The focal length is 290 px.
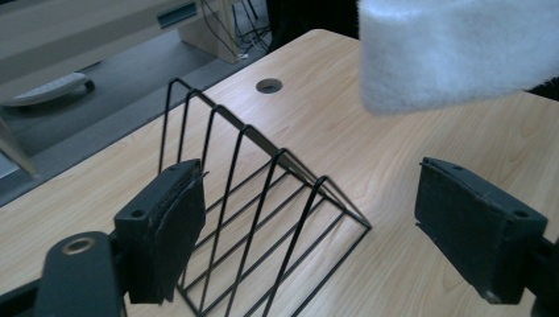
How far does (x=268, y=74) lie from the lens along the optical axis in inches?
21.86

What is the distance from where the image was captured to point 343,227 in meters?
0.327

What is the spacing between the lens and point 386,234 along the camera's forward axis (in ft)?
1.042

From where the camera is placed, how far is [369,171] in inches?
14.95

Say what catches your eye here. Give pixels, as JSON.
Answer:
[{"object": "rack", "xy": [264, 218]}]

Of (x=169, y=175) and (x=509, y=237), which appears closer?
(x=509, y=237)

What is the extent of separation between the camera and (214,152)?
16.61 inches

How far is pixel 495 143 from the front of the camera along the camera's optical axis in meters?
0.398

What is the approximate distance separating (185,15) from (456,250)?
5.293ft

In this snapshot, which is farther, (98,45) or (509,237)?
(98,45)

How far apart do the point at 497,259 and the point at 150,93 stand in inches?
69.02

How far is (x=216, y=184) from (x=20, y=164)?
125.8cm

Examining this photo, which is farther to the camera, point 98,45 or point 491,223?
point 98,45

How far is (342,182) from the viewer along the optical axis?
36.9 cm

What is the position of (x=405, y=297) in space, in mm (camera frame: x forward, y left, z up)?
(272, -120, -133)

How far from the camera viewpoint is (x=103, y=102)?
1.559 metres

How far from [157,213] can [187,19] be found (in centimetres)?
160.1

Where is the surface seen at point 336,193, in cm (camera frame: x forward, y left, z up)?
(35.5, -7.1, -4.3)
